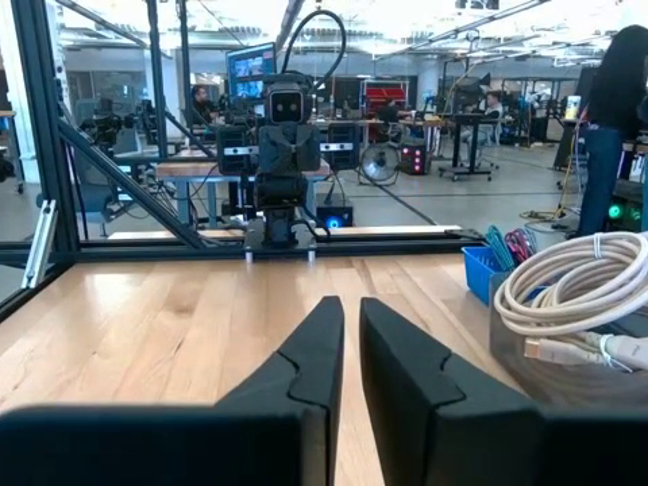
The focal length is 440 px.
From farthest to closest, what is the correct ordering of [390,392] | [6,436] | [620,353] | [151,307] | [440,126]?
1. [440,126]
2. [151,307]
3. [620,353]
4. [390,392]
5. [6,436]

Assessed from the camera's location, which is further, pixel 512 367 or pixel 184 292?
pixel 184 292

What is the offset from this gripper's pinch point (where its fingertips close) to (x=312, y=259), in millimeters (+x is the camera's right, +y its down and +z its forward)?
(-28, 11, 648)

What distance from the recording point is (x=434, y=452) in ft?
0.207

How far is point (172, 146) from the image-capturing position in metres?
2.509

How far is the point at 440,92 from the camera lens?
4.425 meters

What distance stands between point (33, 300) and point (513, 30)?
4.733 meters

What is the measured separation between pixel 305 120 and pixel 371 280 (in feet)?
0.839

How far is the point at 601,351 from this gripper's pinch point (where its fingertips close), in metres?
0.302

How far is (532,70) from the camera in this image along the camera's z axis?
4401 millimetres

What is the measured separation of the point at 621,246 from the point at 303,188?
471mm

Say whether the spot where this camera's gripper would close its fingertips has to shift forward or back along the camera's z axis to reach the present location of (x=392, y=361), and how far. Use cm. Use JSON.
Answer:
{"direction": "back", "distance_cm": 3.1}

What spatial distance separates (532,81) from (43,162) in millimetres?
4707

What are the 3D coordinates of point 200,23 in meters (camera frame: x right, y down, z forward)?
(-1.082, -1.920, 3.773)

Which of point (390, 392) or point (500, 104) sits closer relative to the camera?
point (390, 392)

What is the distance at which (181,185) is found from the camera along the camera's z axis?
199.4cm

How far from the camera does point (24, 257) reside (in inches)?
28.37

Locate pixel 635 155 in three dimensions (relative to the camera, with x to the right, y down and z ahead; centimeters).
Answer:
(219.5, -61.6, 312.4)

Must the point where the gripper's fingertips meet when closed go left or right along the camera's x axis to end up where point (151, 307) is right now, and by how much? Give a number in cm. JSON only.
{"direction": "left", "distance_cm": 23.6}

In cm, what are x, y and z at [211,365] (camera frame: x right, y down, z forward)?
(-11.7, 12.6, 44.9)

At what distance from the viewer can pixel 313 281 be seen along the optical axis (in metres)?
0.665

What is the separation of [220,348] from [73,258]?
1.347 feet

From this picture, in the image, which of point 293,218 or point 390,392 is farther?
point 293,218

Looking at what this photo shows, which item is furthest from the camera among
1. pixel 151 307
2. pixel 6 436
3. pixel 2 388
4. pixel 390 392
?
pixel 151 307

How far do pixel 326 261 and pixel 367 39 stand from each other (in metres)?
3.959

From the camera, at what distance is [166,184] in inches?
81.71

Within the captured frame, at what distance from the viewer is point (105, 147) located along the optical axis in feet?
6.556
